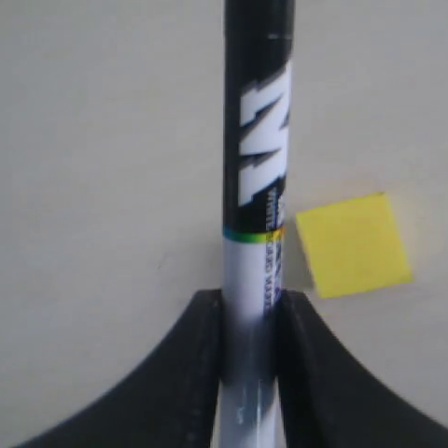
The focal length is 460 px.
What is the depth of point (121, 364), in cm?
41.1
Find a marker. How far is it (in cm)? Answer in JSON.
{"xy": [256, 187], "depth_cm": 9.0}
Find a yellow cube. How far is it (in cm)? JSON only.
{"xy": [353, 245], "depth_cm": 29.5}
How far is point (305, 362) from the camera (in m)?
0.083
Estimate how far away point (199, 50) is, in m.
0.395
